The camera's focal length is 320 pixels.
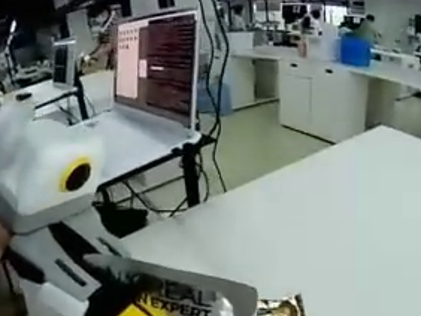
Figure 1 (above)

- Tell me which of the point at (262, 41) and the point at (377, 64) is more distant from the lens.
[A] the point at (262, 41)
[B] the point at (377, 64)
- A
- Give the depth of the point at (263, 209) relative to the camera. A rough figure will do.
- 0.6 m
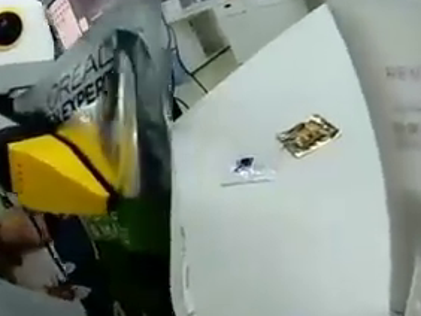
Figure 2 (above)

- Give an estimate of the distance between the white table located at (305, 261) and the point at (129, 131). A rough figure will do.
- 0.2 m
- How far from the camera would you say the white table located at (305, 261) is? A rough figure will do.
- 0.2 m
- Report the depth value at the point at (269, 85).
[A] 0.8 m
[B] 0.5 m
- B
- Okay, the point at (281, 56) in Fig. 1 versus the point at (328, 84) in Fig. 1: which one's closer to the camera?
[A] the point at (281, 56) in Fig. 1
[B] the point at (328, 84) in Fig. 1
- B
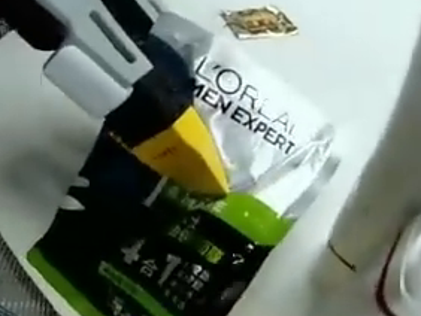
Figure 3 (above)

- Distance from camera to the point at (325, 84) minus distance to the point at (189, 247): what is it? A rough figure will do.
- 0.1 m
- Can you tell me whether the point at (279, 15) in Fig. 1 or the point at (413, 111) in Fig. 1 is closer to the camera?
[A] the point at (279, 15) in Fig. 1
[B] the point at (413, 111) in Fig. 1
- B
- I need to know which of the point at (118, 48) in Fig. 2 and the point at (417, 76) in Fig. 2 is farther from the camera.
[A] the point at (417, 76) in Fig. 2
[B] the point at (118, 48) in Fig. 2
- B
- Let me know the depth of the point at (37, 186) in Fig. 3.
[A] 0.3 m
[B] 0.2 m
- B
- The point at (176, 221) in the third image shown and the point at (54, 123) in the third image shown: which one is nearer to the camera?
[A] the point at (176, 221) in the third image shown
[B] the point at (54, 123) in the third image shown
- A
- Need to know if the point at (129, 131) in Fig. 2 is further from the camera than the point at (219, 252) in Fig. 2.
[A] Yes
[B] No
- B
